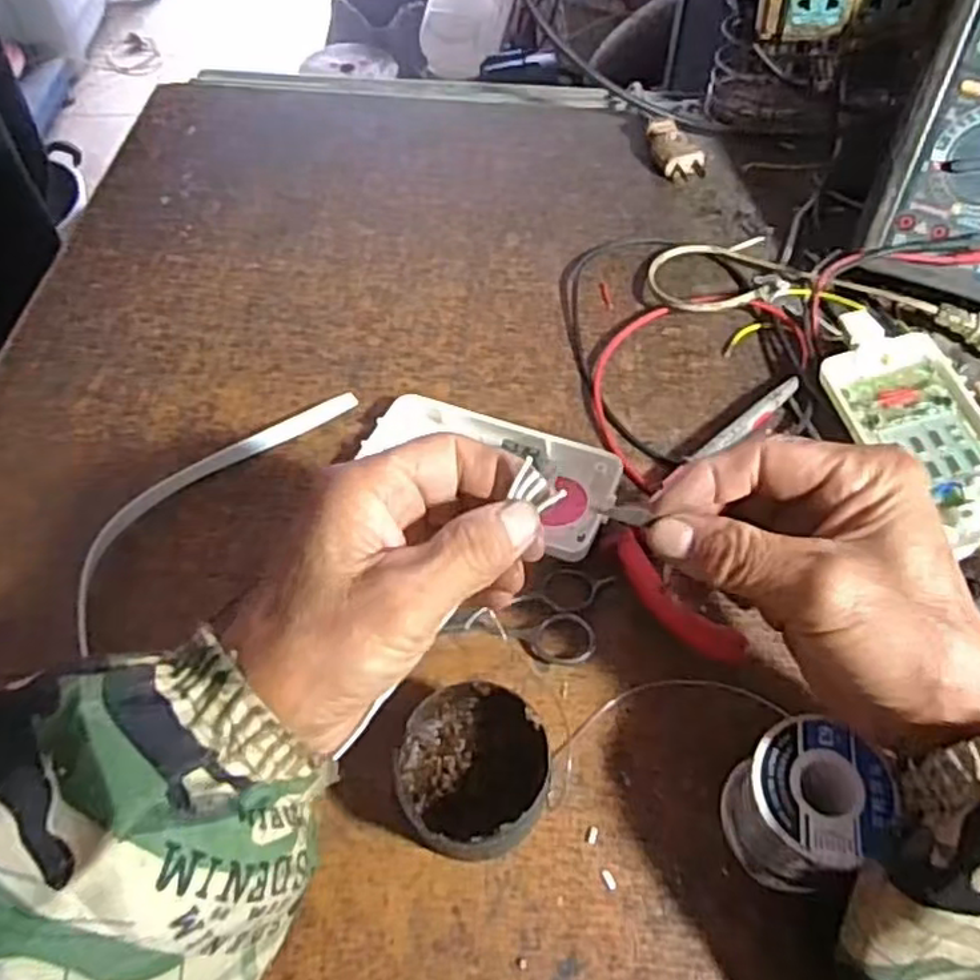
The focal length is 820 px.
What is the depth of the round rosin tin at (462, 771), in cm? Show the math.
Opposite edges: (471, 681), (471, 862)
Real size ≈ 7.1 cm
Size in the image = 862 - 681 = 181 px
Distance = focal length · real size / size in the image = 820 · 7.1 / 181 = 32.2 cm
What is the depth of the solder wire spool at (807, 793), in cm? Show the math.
Opposite edges: (807, 715), (807, 893)
Real size ≈ 6.7 cm
Size in the image = 893 - 715 = 178 px
Distance = focal length · real size / size in the image = 820 · 6.7 / 178 = 30.9 cm
